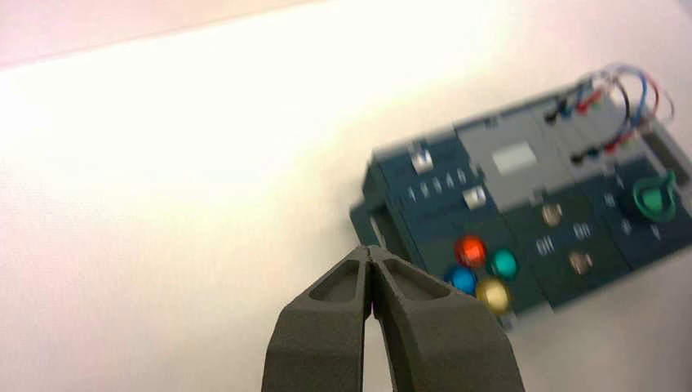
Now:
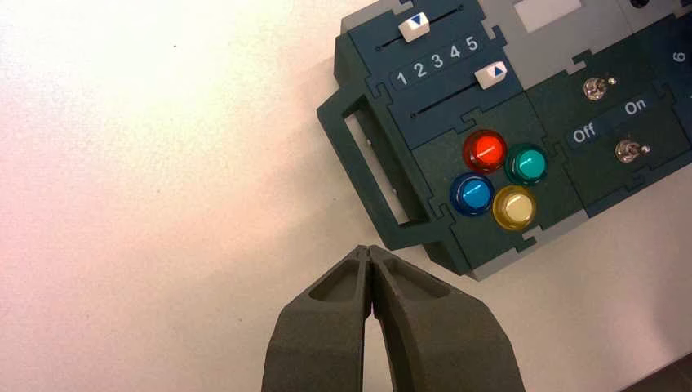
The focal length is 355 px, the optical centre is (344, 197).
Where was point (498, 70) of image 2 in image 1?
[480, 196]
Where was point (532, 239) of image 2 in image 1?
[508, 324]
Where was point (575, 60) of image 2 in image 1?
[535, 195]
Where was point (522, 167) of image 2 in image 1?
[499, 265]
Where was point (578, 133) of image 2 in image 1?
[540, 245]
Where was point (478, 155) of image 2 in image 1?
[465, 253]
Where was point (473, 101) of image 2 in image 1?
[462, 215]
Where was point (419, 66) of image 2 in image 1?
[424, 188]
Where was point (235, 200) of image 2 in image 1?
[273, 275]
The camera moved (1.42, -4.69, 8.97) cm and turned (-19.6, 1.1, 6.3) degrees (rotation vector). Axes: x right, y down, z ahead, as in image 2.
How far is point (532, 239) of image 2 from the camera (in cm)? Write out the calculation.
Match in image 1: (508, 324)
Lens distortion: small
With the camera's turn undone = (508, 324) rotated by (19.6, -1.1, -6.3) degrees = (497, 180)
Parallax in y = 180 − 239 = -59 px
Pixels from centre = 180 − 197 = -17 px
Depth = (focal length × move down − pixels from centre × move ahead) / parallax = (355 × (-4.69) − (-17) × 8.97) / (-59) = (-1664.95 − (-152.49)) / (-59) = -1512.46 / (-59) = 25.6 cm
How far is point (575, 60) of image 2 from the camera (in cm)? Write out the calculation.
Match in image 1: (535, 195)
Lens distortion: small
With the camera's turn undone = (535, 195) rotated by (19.6, -1.1, -6.3) degrees = (532, 46)
Parallax in x = 532 − 575 = -43 px
Pixels from centre = 532 − 344 = 188 px
Depth = (focal length × move right − pixels from centre × move ahead) / parallax = (355 × 1.42 − 188 × 8.97) / (-43) = (504.1 − 1686.36) / (-43) = -1182.26 / (-43) = 27.5 cm
